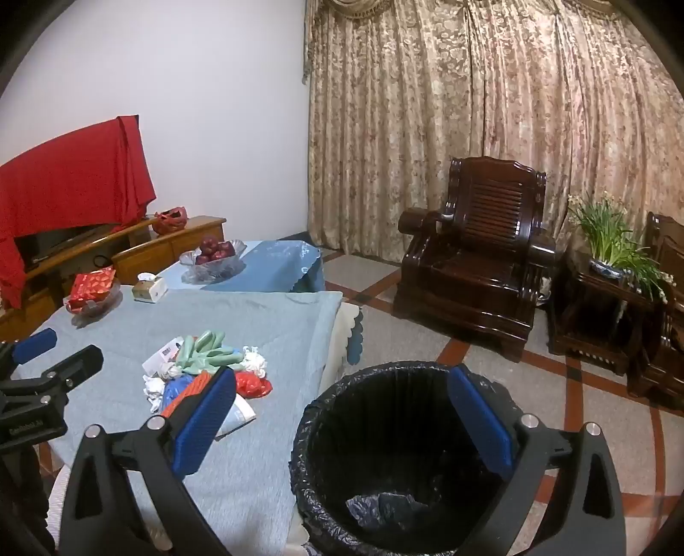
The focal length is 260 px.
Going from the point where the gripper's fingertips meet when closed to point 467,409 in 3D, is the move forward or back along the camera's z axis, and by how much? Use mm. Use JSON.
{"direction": "back", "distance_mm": 42}

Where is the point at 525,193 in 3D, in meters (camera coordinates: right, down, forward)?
(1.197, -0.641, 1.328)

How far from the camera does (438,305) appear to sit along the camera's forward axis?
1.328 metres

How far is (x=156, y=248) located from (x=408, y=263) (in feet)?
4.849

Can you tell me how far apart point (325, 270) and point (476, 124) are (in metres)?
1.728

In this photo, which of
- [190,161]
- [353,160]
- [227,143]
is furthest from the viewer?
[353,160]

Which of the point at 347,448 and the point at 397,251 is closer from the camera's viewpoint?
the point at 347,448

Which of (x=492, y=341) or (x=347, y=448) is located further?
(x=492, y=341)

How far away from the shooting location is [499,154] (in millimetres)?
1424

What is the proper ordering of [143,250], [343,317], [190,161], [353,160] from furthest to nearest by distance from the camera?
[353,160], [190,161], [143,250], [343,317]

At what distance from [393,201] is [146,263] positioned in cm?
197.5

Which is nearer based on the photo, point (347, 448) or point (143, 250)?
point (347, 448)

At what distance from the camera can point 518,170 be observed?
4.317 ft

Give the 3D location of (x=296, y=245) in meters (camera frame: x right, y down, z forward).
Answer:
(-0.216, -0.215, 1.202)

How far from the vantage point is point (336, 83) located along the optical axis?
200.1cm

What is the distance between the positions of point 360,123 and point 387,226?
3.319ft

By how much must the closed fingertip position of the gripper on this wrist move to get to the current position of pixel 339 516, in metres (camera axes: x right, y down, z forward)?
(-0.005, 0.243, 0.109)

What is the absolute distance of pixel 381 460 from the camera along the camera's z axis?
0.456 metres

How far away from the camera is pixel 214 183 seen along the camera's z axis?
183.3cm

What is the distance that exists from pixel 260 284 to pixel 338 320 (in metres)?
0.339

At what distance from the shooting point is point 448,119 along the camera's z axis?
1.573 meters

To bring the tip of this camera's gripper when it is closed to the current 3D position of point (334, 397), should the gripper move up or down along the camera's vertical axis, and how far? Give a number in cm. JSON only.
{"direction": "down", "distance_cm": 12.3}

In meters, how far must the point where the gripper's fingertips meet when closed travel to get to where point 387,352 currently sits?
1.187

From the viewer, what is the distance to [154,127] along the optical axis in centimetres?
123.4

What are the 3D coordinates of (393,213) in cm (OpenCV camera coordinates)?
(45.0, -69.2, 223.9)

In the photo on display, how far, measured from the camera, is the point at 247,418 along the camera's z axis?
0.346 metres

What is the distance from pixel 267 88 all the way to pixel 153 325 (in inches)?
93.74
